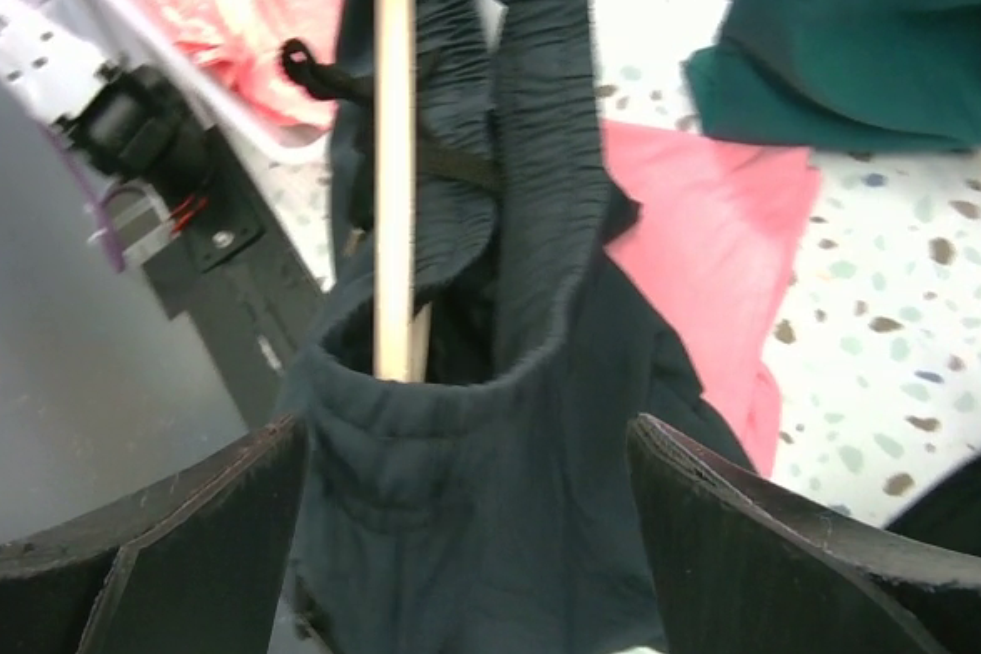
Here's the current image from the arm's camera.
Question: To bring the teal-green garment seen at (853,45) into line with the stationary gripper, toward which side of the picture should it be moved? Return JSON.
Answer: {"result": "left"}

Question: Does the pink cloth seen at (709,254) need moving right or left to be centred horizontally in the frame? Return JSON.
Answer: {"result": "left"}

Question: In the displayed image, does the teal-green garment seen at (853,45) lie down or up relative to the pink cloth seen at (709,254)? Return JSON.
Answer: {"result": "up"}

